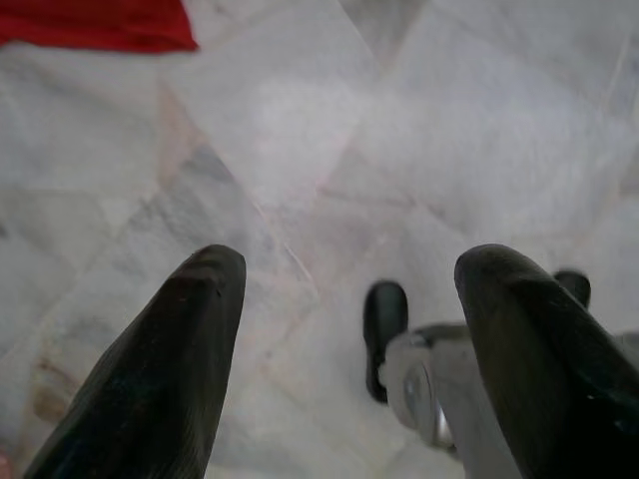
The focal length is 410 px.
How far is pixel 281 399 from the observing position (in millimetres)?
667

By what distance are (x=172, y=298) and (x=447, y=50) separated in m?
0.693

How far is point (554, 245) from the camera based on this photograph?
65.6cm

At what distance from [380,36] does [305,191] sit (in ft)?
0.900

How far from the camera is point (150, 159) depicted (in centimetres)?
65.6

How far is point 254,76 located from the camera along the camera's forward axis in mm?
649

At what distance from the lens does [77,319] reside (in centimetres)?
67.3

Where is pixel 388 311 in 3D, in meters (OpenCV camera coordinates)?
(0.102, 0.112, 0.625)

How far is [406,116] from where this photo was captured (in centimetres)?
65.0

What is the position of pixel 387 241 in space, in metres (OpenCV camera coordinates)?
(0.106, 0.005, 0.656)

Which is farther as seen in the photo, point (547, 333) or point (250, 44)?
point (250, 44)

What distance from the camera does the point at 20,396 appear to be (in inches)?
26.96

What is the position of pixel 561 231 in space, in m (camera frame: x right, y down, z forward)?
(0.387, -0.012, 0.655)

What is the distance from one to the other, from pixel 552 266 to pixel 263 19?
0.613 meters

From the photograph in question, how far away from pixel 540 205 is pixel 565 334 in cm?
67.4

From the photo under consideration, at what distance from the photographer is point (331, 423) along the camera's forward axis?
66.8 cm

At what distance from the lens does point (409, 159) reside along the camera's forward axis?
0.652 meters

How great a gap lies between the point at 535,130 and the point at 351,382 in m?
0.504

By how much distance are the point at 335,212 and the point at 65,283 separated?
0.461 meters

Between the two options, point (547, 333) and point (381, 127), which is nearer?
point (547, 333)
